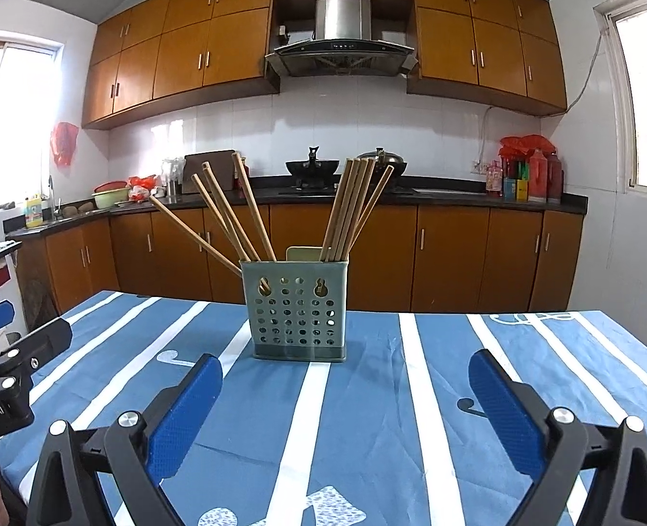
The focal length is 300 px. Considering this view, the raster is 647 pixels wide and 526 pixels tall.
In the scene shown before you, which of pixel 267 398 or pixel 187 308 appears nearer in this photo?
pixel 267 398

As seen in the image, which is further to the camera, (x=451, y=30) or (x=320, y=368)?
(x=451, y=30)

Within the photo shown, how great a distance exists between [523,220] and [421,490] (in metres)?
1.657

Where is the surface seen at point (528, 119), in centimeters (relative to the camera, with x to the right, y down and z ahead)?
(156.3, -113.7, 170.0)

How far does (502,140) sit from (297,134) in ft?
4.898

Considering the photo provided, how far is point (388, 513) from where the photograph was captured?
171 mm

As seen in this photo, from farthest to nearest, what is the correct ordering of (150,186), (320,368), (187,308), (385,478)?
(150,186) → (187,308) → (320,368) → (385,478)

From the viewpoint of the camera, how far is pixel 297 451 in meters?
0.243

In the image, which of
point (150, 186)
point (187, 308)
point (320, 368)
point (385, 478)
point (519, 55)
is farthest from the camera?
point (150, 186)

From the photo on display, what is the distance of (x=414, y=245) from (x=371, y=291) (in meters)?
0.338

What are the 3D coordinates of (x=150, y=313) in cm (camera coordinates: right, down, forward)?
(-34.6, 9.8, 51.4)

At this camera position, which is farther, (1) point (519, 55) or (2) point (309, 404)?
(1) point (519, 55)

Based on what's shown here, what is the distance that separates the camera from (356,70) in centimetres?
167.3

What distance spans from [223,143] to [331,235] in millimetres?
1989

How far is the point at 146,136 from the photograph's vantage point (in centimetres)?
199.0

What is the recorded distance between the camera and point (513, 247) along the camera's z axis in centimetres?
144.5

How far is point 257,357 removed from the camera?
1.303 ft

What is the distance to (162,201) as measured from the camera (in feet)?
5.659

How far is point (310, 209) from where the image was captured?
1487 mm

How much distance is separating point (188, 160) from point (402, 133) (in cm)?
155.5

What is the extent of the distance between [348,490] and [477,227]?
1529 mm

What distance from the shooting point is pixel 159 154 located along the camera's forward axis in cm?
202.3

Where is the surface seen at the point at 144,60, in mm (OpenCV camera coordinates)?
(-1308, -1433, 1458)
